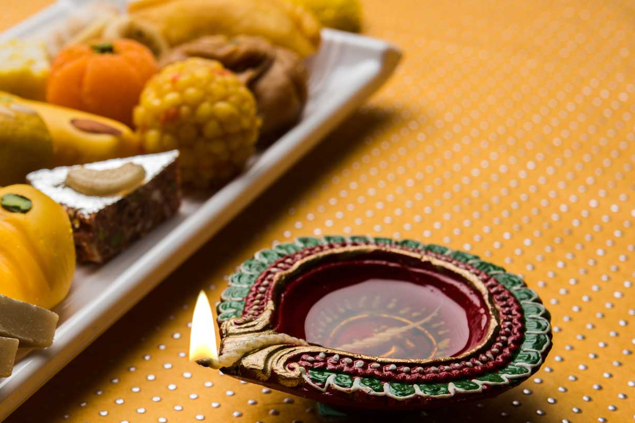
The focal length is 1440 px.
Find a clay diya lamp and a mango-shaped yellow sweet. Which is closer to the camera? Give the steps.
Clay diya lamp: at (377, 323), depth: about 39.1 cm
Mango-shaped yellow sweet: at (78, 133), depth: about 48.4 cm
Compare the depths: 39.1 < 48.4
Closer: clay diya lamp
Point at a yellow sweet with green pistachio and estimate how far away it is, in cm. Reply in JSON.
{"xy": [22, 246], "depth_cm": 40.8}
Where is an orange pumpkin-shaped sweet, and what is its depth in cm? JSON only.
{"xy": [101, 77], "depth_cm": 50.7}
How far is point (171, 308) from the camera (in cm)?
44.2
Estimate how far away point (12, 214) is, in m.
0.41
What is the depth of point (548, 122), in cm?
56.8
